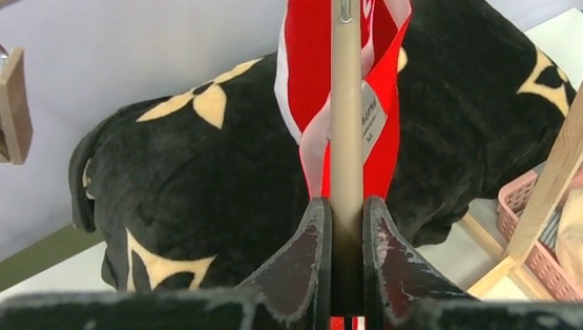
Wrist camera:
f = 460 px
How far is the point at column 357, row 79 from the point at column 145, row 172, in centimetres? Roughly is fine. Just the number.
=> 41
Does the camera see the point at column 73, row 315 from a shorter distance than the point at column 96, row 32?
=> yep
Checking: how far is the point at column 424, row 285 from the point at column 96, row 32, in centimetres? Roughly is fine. Just the number.
=> 54
dist the point at column 563, row 270 to the point at column 73, row 315, in centimetres? Roughly is fine. Just the number.
=> 55
depth from camera for the point at column 145, row 172
Measure in centimetres. Roughly is fine. Just the number.
=> 52
How much farther off is the point at column 50, row 267 than the point at column 563, row 270, in centimetres? Roughly is fine. Just the number.
=> 24
Estimate depth: the point at column 357, row 79. Measure in centimetres. Roughly is fine. Just the number.
=> 14
The point at column 424, row 285 is how far from the camera, in centimetres? Roughly is fine. Just the number.
=> 8
